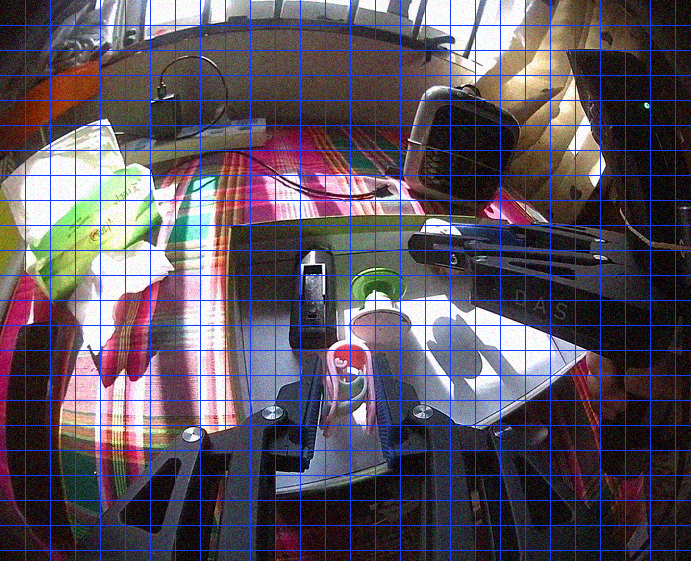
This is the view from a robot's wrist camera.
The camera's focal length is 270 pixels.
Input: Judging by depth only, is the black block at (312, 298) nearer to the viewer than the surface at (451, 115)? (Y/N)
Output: Y
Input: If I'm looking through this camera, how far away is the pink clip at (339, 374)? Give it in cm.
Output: Around 11.8 cm.
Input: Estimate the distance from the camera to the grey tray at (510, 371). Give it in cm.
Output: Around 15.4 cm.
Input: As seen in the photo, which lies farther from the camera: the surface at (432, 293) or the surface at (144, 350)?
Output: I think the surface at (432, 293).
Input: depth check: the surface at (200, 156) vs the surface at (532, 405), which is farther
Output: The surface at (200, 156) is further.
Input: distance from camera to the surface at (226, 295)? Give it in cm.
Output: Depth: 11.8 cm.
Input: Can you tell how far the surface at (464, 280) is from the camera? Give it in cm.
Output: That's 20.1 cm.
